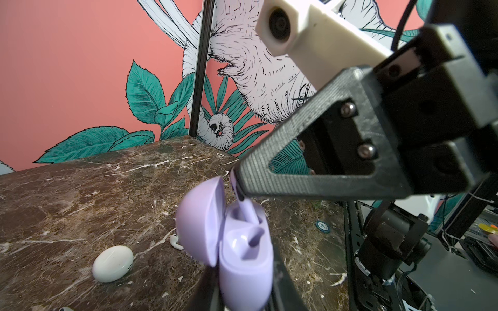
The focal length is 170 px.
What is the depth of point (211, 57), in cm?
80.4
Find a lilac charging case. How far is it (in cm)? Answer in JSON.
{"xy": [216, 235], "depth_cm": 6.9}
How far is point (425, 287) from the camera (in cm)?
36.9
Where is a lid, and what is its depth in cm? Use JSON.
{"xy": [201, 209], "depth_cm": 6.8}
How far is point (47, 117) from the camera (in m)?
0.44
